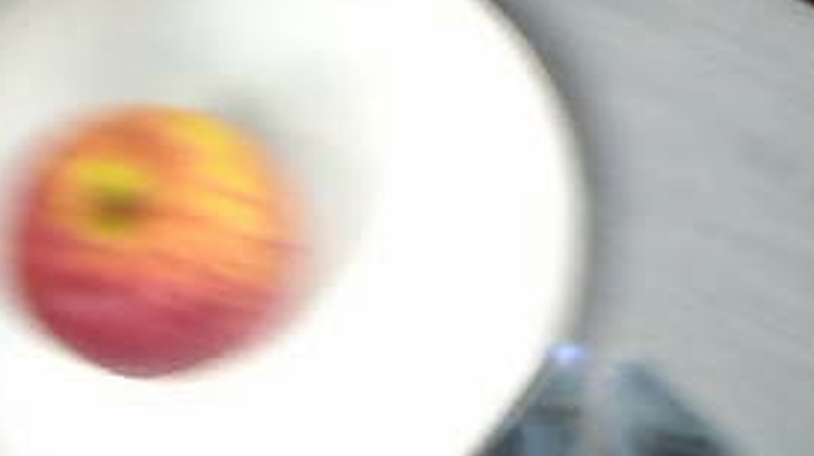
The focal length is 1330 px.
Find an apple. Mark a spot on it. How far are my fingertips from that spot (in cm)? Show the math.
Where the fingertips would meet: at (596, 399), depth ≈ 13.4 cm
Apple: at (155, 241), depth ≈ 32.6 cm
Ahead = object depth - fingertip depth = 32.6 - 13.4 = 19.2 cm
Right of the fingertips ≈ -10.8 cm
Down from the fingertips ≈ -0.2 cm
Total distance = √(ahead² + right² + down²) = √(19.2² + (-10.8)² + (-0.2)²) = 22.0 cm
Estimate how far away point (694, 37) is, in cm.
40.1
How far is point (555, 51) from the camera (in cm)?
40.3
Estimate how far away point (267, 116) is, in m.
0.397
